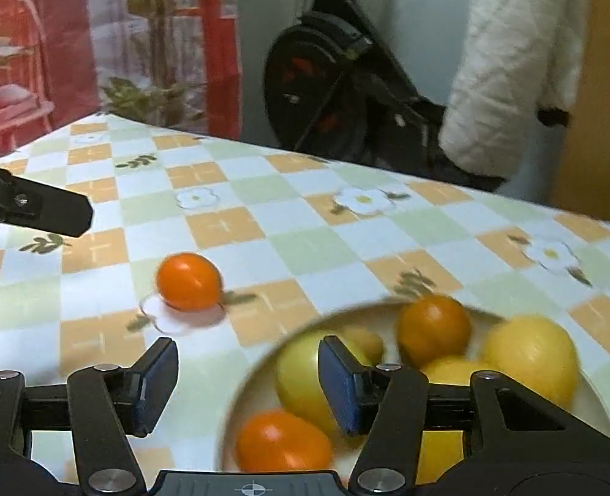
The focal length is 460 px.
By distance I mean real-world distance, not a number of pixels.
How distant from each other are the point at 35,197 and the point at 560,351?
0.24 metres

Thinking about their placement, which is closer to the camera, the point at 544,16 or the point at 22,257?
the point at 22,257

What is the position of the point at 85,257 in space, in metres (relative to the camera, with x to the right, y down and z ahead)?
(-0.176, 0.008, 0.338)

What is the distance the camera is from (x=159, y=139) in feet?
1.81

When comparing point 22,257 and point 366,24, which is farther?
point 366,24

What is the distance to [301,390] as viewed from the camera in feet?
0.66

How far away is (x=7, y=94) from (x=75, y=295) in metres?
0.79

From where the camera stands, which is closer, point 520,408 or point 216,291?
point 520,408

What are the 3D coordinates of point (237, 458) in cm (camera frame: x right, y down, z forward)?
(-2.7, 9.1, 18.3)

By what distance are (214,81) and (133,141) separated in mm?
662

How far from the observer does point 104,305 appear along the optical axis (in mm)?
293

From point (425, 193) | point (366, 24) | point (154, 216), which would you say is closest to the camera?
point (154, 216)

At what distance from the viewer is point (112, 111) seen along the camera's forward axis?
997 millimetres

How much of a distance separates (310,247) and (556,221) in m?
0.26

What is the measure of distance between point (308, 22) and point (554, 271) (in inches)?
44.35

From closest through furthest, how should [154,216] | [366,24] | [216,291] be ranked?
[216,291] → [154,216] → [366,24]

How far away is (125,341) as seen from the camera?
0.27m

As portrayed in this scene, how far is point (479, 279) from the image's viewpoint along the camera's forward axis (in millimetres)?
332

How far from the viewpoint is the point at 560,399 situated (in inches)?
7.11

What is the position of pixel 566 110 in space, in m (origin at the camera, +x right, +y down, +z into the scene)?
(0.459, -0.231, 0.673)

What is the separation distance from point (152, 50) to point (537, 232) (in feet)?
3.11

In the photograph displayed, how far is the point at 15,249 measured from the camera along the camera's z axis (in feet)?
1.12

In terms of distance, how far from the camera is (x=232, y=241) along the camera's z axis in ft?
1.20
